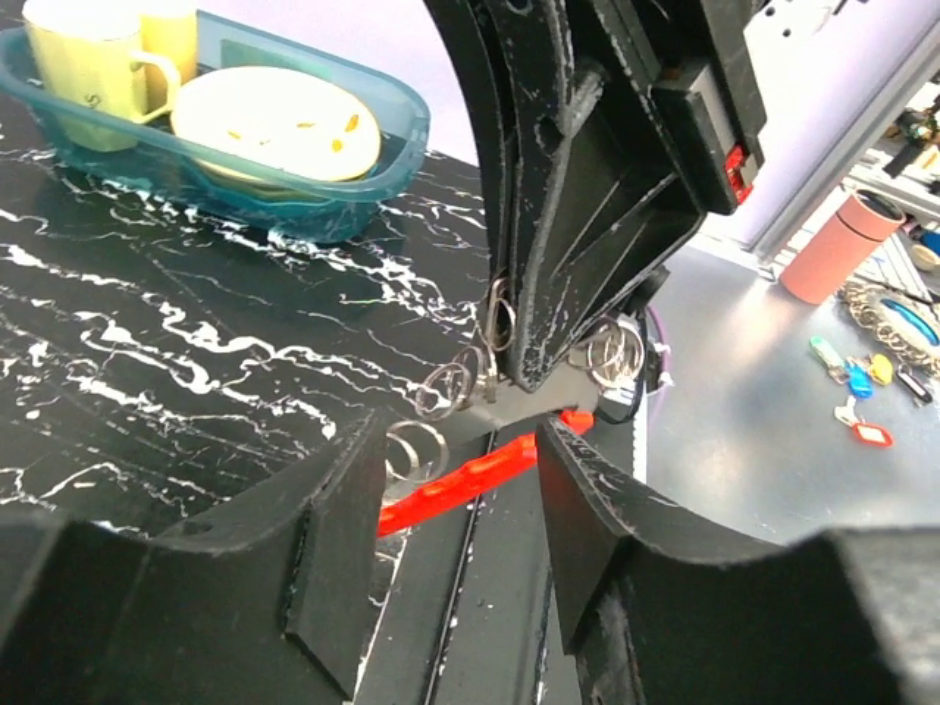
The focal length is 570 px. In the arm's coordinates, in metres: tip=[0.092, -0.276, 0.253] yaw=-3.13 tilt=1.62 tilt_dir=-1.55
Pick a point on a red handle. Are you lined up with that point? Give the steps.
Red handle: pixel (485, 473)
Spot straight below the gripper: (353, 678)
Gap right in the picture ≈ 0.031 m
Gap up in the picture ≈ 0.044 m
Picture right, in the arm's axes = (cos(yaw), sin(yaw)) = (cos(-3.13), sin(-3.13)) = (-1.000, -0.012)
Picture up, in the arm's axes = (-sin(yaw), cos(yaw)) = (0.012, -1.000)
Move = gap right * picture right + gap up * picture up = 0.031 * (-1.000, -0.012) + 0.044 * (0.012, -1.000) = (-0.030, -0.044) m
Target = tip + move = (0.092, -0.276) + (-0.030, -0.044) = (0.062, -0.320) m
Distance to move = sqrt((-0.030)^2 + (-0.044)^2) = 0.053 m
Lined up (within 0.02 m)? 0.053 >= 0.02, so no
